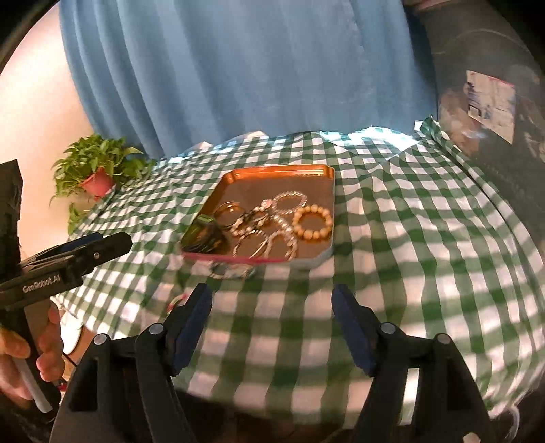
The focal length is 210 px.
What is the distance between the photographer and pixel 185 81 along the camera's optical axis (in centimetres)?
50.2

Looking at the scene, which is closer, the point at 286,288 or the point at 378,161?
the point at 286,288

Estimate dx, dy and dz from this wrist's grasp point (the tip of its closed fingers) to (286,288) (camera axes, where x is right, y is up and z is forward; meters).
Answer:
(0.017, -0.035, 0.121)

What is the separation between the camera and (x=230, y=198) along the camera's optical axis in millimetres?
430

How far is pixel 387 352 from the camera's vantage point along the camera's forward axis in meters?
0.056

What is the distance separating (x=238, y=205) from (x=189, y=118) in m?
0.472

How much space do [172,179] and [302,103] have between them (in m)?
0.440

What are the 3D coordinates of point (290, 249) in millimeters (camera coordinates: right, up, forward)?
(26, -26, 293)

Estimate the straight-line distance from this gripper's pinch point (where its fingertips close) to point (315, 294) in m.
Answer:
0.123

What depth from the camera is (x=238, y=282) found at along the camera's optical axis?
0.273 meters

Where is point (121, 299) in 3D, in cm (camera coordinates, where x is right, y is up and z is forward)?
(-27.1, -12.3, 29.1)

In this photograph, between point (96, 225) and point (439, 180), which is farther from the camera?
point (96, 225)

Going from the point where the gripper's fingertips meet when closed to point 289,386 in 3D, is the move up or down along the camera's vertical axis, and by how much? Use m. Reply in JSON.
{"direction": "down", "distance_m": 0.114}

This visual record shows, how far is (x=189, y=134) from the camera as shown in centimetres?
67.1

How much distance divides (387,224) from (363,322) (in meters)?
0.255

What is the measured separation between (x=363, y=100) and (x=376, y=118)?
0.213 feet

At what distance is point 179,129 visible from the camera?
64.2 cm

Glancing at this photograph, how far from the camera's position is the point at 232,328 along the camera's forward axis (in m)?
0.227

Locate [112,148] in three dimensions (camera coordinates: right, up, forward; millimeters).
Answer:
(-575, 299, 549)

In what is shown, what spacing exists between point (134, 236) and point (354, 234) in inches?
18.42

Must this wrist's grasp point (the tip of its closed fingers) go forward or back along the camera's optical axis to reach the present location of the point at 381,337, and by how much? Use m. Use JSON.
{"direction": "back", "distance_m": 0.064}

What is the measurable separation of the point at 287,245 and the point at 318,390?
198 mm

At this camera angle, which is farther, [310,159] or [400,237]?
[310,159]

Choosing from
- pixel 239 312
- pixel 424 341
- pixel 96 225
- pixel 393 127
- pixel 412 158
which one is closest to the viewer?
pixel 424 341

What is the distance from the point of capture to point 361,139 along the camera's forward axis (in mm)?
512

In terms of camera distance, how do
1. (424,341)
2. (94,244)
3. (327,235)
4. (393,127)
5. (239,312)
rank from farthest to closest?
(393,127)
(327,235)
(239,312)
(94,244)
(424,341)

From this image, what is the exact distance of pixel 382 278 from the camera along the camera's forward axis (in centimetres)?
21.6
